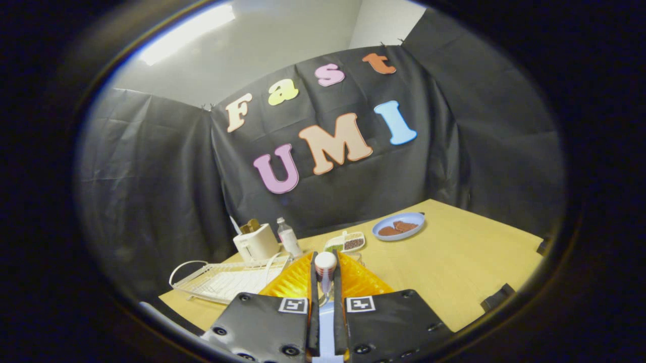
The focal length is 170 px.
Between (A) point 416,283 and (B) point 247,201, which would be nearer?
(A) point 416,283

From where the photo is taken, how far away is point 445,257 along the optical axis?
30.1 centimetres

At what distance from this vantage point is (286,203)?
3.509 feet

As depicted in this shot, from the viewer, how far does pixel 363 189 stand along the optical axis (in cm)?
95.9

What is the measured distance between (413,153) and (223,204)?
1313 mm

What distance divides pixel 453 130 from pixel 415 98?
330 millimetres

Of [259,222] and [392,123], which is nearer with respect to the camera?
[392,123]

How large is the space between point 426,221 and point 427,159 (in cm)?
43.8

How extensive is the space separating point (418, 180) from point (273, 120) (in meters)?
1.056

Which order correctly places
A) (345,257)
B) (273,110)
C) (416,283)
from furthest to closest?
(273,110) > (416,283) > (345,257)

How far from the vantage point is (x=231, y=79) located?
1133 millimetres

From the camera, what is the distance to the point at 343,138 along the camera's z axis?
959mm

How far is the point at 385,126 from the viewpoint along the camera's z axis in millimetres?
880

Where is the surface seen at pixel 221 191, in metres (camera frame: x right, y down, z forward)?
(-0.799, 0.028, 1.064)

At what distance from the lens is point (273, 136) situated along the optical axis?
1.061m

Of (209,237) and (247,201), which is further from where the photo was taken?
(247,201)

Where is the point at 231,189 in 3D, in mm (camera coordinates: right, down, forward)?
(-717, 15, 1090)

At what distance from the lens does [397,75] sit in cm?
80.4

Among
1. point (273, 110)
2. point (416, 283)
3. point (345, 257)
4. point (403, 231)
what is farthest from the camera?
point (273, 110)

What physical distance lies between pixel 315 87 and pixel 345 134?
0.498 metres

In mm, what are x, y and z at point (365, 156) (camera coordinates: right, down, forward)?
(224, -212, 936)

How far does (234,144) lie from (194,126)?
47.4 cm

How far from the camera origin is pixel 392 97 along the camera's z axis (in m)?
0.839
